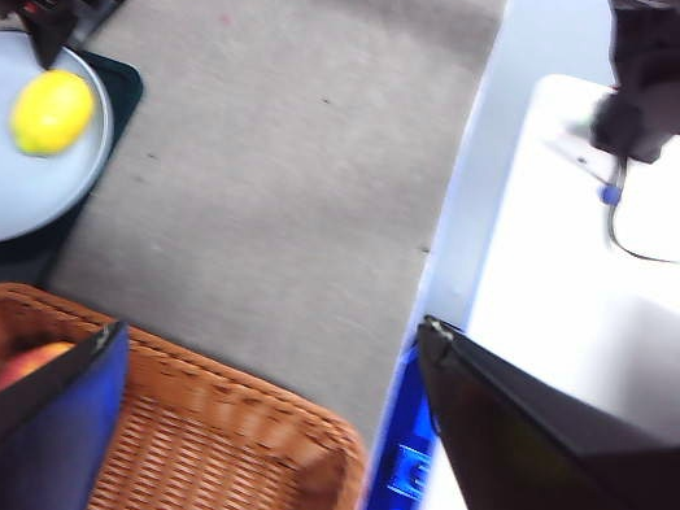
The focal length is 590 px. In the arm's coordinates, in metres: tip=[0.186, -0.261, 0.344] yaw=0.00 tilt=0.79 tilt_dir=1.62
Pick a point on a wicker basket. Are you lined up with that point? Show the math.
Wicker basket: pixel (201, 439)
Going straight down, the gripper lands at: (301, 451)
Error right in the picture ≈ -0.009 m
Error up in the picture ≈ -0.018 m, after correcting for the viewing angle (in raw pixels, the point is above the landing spot)
Picture right, in the arm's axes = (cos(yaw), sin(yaw)) = (cos(0.00), sin(0.00)) = (1.000, 0.000)
Picture up, in the arm's axes = (-sin(yaw), cos(yaw)) = (0.000, 1.000)
Move = error right · picture right + error up · picture up = -0.009 · (1.000, 0.000) + (-0.018) · (0.000, 1.000) = (-0.009, -0.018) m
Target = tip + move = (0.186, -0.261) + (-0.009, -0.018) = (0.177, -0.279) m
Length of the move = √((-0.009)² + (-0.018)²) = 0.02012 m
Lined up (within 0.02 m)? 0.02012 ≥ 0.02, so no
